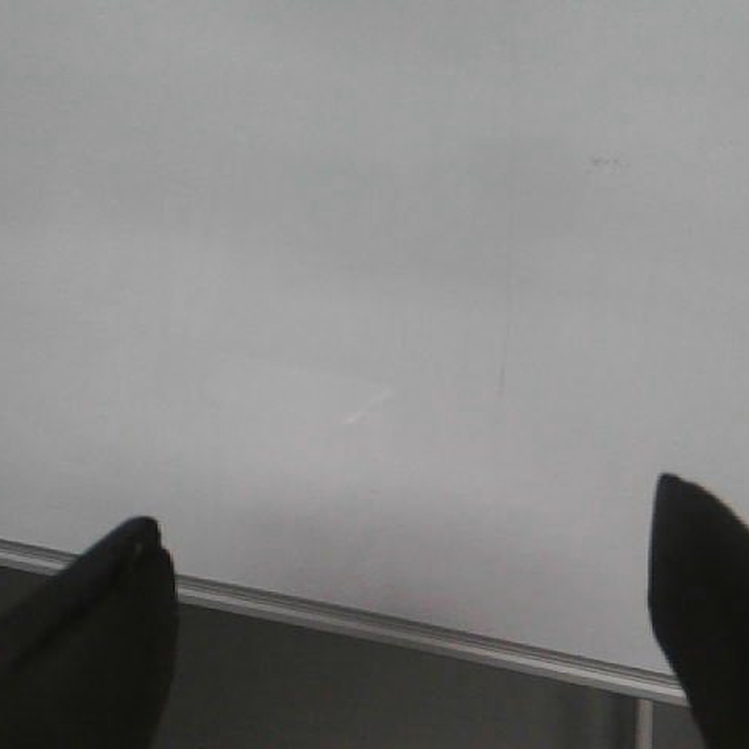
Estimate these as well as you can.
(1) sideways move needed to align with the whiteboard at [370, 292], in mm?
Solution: 18mm to the left.
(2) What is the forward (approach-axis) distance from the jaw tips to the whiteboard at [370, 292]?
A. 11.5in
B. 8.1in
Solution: B
